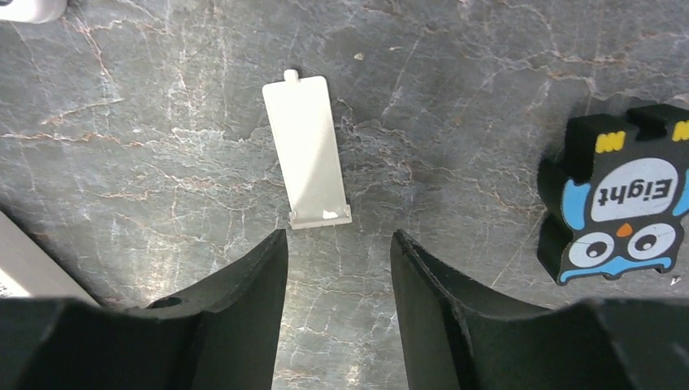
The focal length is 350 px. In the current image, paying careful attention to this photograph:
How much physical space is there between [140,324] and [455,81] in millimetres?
122

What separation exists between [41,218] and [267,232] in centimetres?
10.2

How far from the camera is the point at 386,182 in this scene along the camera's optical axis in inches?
5.80

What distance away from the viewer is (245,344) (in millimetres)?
83

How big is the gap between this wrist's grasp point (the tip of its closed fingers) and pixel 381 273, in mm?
36

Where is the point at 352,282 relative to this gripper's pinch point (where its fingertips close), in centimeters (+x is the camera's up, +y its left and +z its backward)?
(-2.6, -0.6, -2.4)

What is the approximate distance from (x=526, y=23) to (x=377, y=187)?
0.259 ft

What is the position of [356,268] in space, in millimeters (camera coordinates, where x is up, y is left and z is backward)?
(-35, -7, -170)

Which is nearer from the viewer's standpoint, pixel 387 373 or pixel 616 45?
pixel 616 45

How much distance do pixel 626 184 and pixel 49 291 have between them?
0.24m

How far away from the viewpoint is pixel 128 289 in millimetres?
177

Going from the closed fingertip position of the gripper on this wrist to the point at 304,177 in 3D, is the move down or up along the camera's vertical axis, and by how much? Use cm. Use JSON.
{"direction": "up", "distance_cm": 2.5}

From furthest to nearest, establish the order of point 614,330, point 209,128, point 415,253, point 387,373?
point 387,373, point 209,128, point 415,253, point 614,330

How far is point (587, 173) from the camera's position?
0.418 feet

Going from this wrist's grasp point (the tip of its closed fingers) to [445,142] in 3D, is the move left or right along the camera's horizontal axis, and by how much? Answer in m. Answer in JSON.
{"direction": "right", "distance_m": 0.042}

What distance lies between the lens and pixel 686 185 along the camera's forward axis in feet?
0.42

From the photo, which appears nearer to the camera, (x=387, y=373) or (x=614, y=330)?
(x=614, y=330)

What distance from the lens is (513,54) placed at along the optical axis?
4.86 inches

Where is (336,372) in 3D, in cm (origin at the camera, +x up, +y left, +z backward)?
(-10.5, 0.4, -20.8)

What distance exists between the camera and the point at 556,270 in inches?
5.84

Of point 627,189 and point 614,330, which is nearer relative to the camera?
point 614,330

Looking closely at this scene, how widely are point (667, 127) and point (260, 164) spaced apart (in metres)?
0.15

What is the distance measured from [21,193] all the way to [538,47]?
216mm

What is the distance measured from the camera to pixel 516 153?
0.463ft

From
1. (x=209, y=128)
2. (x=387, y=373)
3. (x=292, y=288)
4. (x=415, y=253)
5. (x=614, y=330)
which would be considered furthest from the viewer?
(x=387, y=373)

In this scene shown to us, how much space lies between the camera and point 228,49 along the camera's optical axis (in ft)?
0.40

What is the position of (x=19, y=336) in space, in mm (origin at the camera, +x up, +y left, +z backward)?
(-13, 30, -32)
